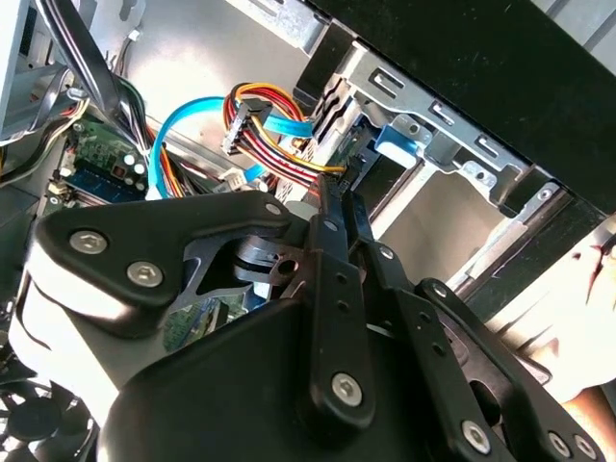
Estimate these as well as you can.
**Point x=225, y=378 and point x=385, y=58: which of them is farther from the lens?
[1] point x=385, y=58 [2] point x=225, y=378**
1

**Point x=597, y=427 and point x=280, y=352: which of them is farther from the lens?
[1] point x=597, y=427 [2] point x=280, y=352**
1

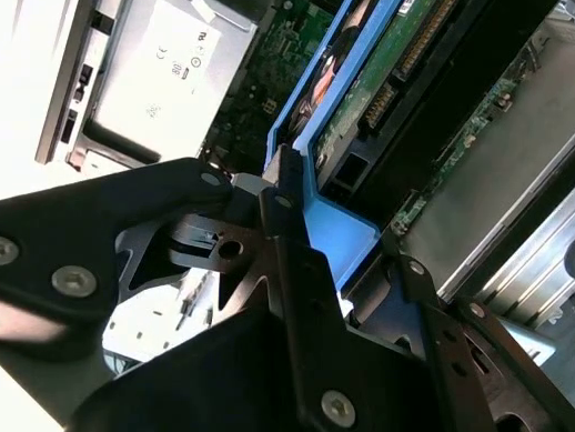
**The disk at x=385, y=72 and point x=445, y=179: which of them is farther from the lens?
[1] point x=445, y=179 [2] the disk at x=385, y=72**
1

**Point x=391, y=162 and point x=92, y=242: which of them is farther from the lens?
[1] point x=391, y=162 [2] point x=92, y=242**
1

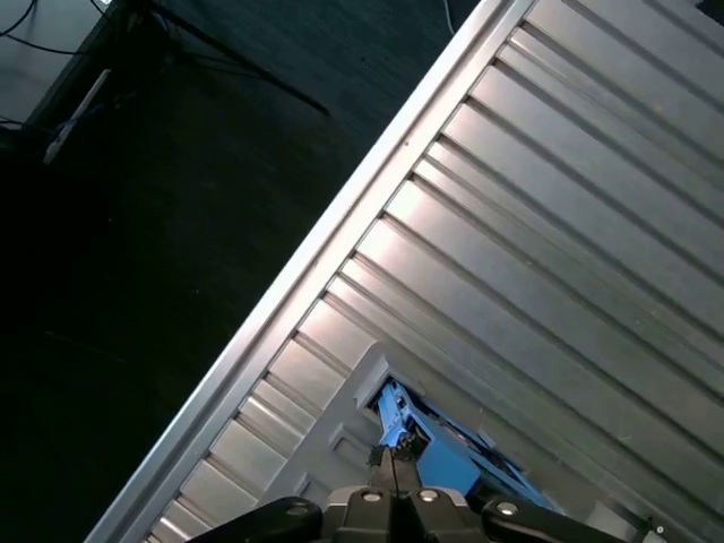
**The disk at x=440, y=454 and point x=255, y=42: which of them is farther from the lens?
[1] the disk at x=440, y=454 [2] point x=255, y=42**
2

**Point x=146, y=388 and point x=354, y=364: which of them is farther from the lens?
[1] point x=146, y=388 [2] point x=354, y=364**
1

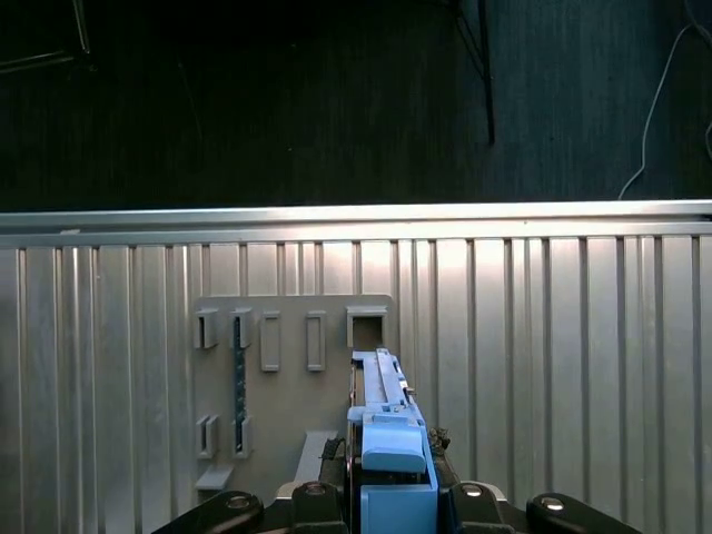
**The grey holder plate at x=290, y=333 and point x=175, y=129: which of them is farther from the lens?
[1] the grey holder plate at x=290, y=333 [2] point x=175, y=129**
2

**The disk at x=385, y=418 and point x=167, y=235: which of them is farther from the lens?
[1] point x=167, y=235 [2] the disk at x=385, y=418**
1

